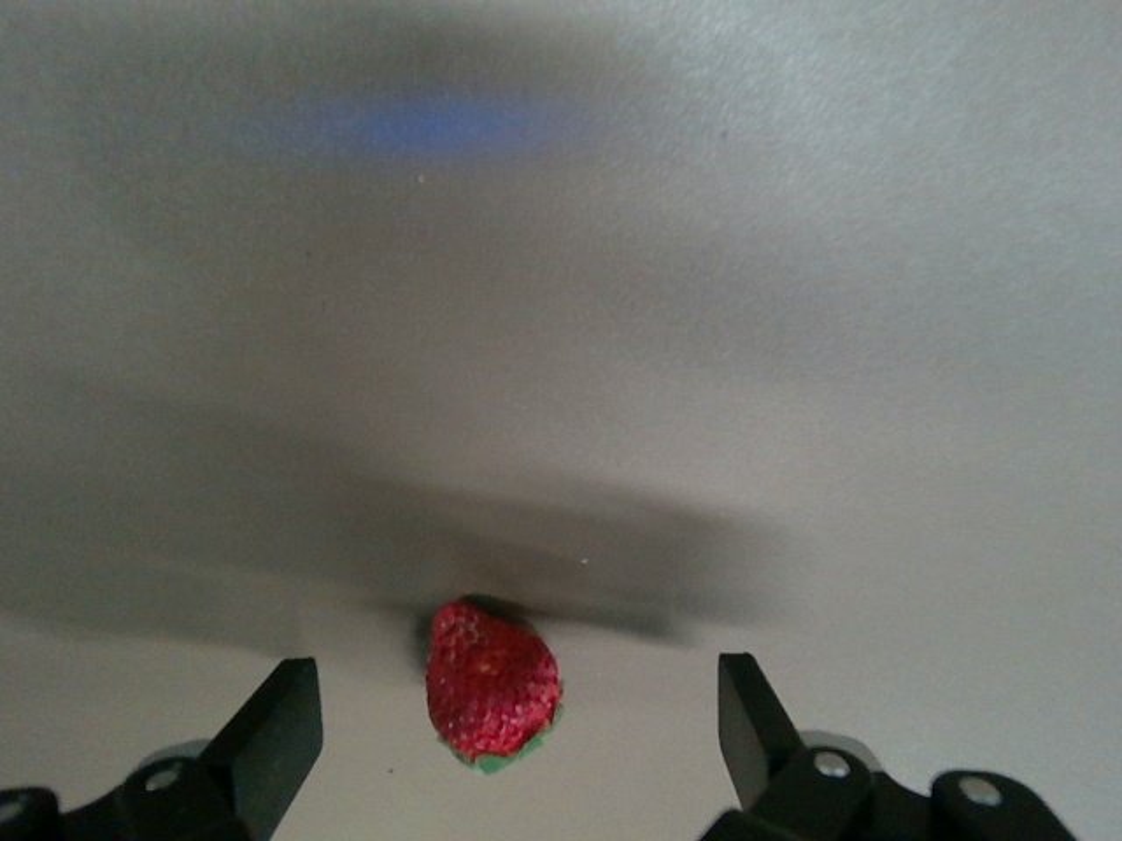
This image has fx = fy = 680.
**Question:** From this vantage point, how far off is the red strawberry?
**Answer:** 151 mm, roughly.

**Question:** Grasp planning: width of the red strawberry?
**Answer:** I'd estimate 35 mm.

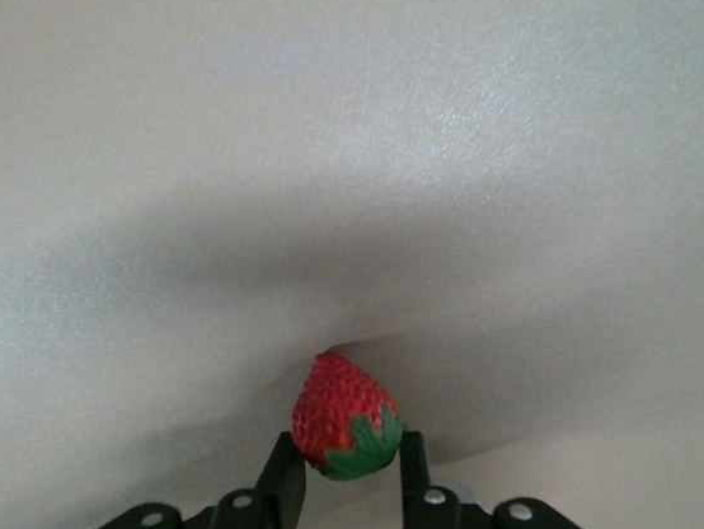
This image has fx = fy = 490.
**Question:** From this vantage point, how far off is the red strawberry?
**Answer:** 131 mm, roughly.

